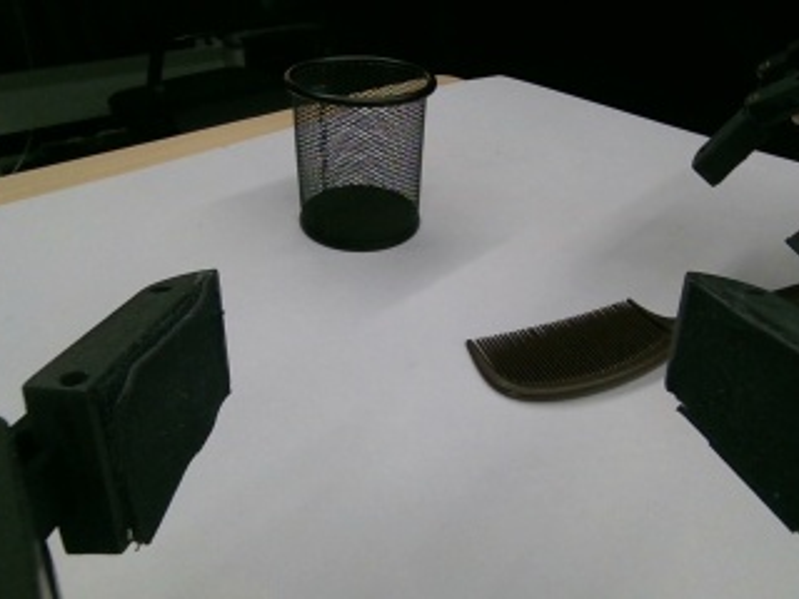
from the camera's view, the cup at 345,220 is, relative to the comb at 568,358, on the left.
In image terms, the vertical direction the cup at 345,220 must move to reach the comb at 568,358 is down.
